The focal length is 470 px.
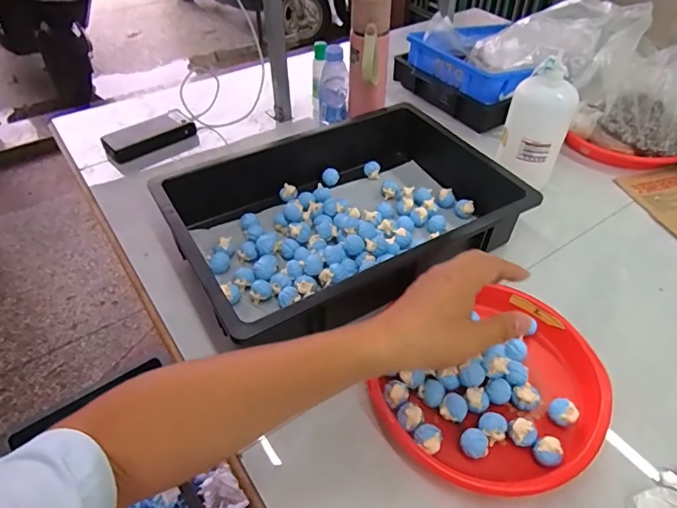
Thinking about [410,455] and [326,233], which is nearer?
[410,455]

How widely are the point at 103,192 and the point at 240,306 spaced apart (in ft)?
1.292

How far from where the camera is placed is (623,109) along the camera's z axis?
2.791ft

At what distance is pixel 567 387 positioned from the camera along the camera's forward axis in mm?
524

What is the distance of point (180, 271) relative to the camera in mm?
646

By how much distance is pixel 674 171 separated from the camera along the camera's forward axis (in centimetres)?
82.2

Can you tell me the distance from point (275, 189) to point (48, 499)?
54.7 cm

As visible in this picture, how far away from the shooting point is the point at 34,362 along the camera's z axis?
138.6 centimetres

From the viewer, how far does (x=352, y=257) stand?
0.640m

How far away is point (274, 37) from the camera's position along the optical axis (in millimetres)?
836

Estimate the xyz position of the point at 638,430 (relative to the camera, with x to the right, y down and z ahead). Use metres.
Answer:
(0.320, 0.188, 0.500)

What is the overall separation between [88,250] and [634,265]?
1692 millimetres

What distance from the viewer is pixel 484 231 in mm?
603

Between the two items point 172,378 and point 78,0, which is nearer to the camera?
point 172,378

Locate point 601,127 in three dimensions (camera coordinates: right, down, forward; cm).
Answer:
(47.2, -22.8, 84.4)

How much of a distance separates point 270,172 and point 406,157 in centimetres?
24.1

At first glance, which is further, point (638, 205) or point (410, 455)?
point (638, 205)

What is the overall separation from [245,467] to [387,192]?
451 mm

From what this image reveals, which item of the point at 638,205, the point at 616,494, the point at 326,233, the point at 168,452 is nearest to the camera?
the point at 168,452

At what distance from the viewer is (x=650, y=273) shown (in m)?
0.650

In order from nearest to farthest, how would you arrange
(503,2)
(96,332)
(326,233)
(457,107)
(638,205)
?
1. (326,233)
2. (638,205)
3. (457,107)
4. (96,332)
5. (503,2)

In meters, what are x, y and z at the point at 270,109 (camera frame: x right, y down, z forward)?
(-0.137, -0.290, 0.954)

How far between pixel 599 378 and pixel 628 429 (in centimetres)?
6.0
